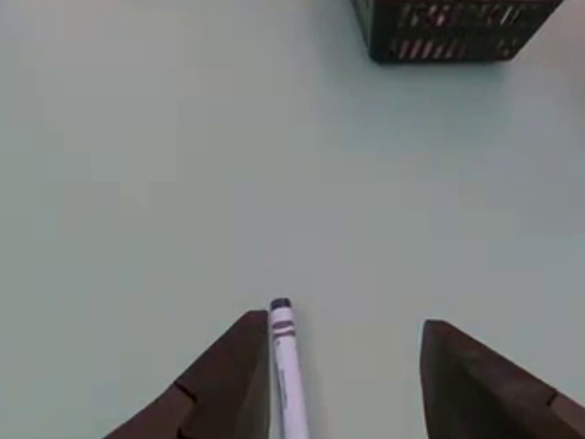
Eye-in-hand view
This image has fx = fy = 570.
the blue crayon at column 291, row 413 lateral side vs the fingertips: Left
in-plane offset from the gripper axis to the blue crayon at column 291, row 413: Left: 1.3 cm, down: 6.2 cm
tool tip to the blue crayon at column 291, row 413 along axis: 6.2 cm
